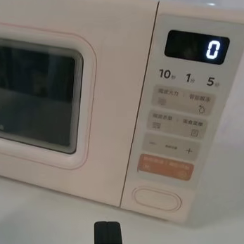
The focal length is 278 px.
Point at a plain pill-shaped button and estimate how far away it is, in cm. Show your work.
Position in the image: (156, 200)
Edge pixels: (132, 192), (181, 204)
Span in the image = sqrt((181 - 132)**2 + (204 - 192)**2) = 50 px
Actual span ~ 5.7 cm
Depth = focal length * actual span / span in the image = 278 * 5.7 / 50 = 31.7 cm
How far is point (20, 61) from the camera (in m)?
0.301
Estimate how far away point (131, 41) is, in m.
0.258
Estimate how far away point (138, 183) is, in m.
0.324
